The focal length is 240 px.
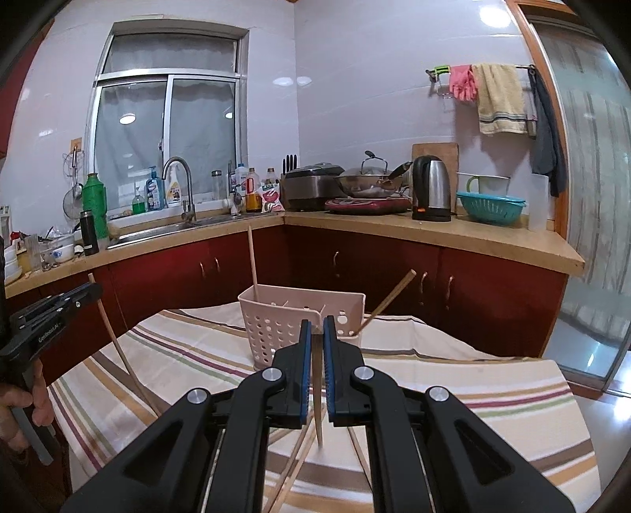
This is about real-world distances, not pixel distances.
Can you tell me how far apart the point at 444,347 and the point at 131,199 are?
1.718m

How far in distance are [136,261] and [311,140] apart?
146.0 centimetres

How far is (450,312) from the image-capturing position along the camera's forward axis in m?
0.617

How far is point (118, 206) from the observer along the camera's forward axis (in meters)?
1.106

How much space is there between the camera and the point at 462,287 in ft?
1.883

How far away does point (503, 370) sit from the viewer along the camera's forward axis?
0.319 m

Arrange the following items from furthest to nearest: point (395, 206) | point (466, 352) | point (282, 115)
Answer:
1. point (282, 115)
2. point (395, 206)
3. point (466, 352)

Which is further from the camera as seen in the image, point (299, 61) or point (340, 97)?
point (299, 61)

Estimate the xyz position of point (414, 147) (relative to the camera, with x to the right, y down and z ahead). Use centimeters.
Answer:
(51.2, -62.0, 108.4)

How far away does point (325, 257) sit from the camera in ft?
3.171

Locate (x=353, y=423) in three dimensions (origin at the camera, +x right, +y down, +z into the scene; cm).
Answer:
(1.1, 4.9, 6.3)

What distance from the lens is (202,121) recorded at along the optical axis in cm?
138.0

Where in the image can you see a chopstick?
(317, 395)

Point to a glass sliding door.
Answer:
(592,236)

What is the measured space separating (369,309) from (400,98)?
1.142 m

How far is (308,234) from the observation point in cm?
101.6

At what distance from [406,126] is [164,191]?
4.758 ft

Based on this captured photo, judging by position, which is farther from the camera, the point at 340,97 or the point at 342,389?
the point at 340,97

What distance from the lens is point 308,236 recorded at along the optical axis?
1.019 m
